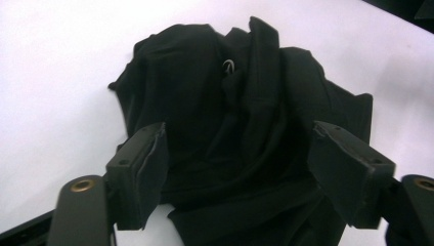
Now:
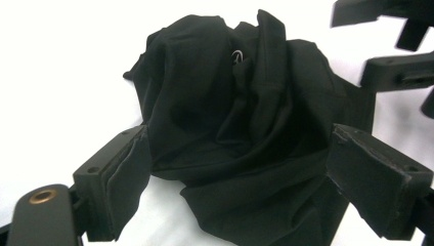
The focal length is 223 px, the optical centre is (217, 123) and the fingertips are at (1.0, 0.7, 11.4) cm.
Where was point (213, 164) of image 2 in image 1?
[201, 188]
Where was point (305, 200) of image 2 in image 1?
[301, 224]
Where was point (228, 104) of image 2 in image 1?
[218, 120]
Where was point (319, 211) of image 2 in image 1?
[316, 233]
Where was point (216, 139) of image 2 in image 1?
[205, 158]
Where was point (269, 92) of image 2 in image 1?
[261, 108]
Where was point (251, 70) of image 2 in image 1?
[242, 84]
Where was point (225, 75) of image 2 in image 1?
[214, 89]
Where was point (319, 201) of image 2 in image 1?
[314, 224]
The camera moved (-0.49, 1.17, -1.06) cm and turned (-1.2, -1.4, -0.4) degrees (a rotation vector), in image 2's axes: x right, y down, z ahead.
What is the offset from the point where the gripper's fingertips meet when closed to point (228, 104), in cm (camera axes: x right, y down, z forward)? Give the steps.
In image 1: (218, 120)
Lens distortion: small, but there's too little parallax to triangulate reliably
Depth ≈ 14.9 cm
Right of the camera = (x − centre x) × depth / focal length = (228 − 217) × 14.9 / 223 = 0.7 cm
Down from the camera = (y − centre y) × depth / focal length = (104 − 123) × 14.9 / 223 = -1.3 cm
From the fingertips = (right, down, depth) − fingertips = (0.7, -1.3, 14.9) − (1.0, 0.7, 11.4) = (-0.3, -2.0, 3.5) cm
Between the fingers? no
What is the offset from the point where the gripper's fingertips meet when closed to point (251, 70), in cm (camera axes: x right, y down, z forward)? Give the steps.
In image 1: (242, 84)
Lens distortion: small
Corrected for the turn = (242, 84) rotated by (1.2, 1.4, 0.4) degrees = (248, 79)
Disparity in y = 79 − 70 = 9 px, too small to triangulate
Depth ≈ 16.0 cm
Right of the camera = (x − centre x) × depth / focal length = (251 − 217) × 16.0 / 223 = 2.4 cm
Down from the camera = (y − centre y) × depth / focal length = (70 − 123) × 16.0 / 223 = -3.8 cm
From the fingertips = (right, down, depth) − fingertips = (2.4, -3.8, 16.0) − (1.0, 0.7, 11.4) = (1.4, -4.5, 4.6) cm
Between the fingers? no
